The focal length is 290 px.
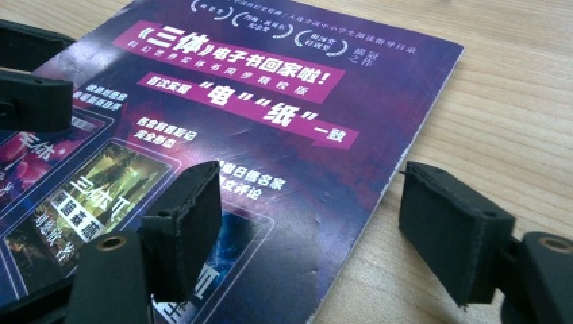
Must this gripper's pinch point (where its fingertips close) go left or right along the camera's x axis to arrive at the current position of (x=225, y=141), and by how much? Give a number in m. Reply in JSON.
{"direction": "left", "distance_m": 0.035}

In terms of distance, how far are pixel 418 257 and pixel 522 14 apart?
0.486 feet

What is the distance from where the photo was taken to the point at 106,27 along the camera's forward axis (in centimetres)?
17.3

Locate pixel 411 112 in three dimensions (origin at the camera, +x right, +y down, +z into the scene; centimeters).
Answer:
(5.2, -2.0, 12.1)

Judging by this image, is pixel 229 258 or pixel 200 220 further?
pixel 229 258

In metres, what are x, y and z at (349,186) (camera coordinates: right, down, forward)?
(0.023, 0.009, 0.107)

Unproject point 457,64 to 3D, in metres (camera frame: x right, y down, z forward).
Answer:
(0.084, -0.048, 0.143)

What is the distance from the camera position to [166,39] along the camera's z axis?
0.17 m

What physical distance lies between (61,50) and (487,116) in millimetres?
222

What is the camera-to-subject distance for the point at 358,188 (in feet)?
0.35

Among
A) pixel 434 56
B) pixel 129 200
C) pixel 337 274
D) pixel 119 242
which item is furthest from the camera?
pixel 434 56

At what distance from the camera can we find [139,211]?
0.11 meters

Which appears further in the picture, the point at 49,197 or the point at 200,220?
the point at 49,197

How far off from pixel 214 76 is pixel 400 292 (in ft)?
0.41

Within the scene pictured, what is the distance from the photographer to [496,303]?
78 millimetres

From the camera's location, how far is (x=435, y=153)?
0.391ft

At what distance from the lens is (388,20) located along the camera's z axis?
0.549ft

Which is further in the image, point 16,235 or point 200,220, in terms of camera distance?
point 16,235

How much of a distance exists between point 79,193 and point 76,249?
0.02m

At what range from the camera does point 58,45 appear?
16.4 cm

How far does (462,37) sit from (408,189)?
114 millimetres

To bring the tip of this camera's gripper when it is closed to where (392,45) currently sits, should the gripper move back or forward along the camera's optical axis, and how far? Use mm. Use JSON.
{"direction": "forward", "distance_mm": 30}

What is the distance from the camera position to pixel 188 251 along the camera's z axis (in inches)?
2.63

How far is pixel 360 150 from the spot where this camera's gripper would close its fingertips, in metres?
0.02

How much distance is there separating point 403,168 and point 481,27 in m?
0.10

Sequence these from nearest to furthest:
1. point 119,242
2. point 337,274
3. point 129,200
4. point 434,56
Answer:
1. point 119,242
2. point 337,274
3. point 129,200
4. point 434,56

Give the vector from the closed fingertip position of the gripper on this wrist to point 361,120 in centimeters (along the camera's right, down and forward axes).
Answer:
(2.2, -2.3, 0.9)
